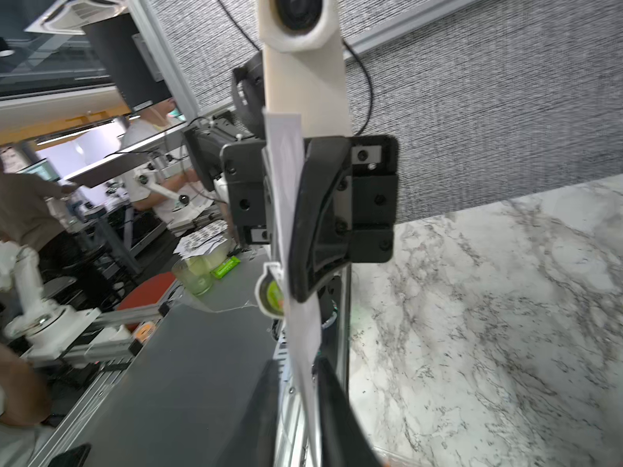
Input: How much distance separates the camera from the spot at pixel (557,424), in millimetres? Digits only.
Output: 292
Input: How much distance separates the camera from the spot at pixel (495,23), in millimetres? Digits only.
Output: 524
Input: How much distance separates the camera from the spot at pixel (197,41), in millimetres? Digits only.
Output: 604
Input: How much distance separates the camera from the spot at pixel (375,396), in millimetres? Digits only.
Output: 373
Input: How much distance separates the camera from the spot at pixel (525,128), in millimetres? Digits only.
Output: 607
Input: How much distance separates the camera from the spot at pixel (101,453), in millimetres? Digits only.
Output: 446
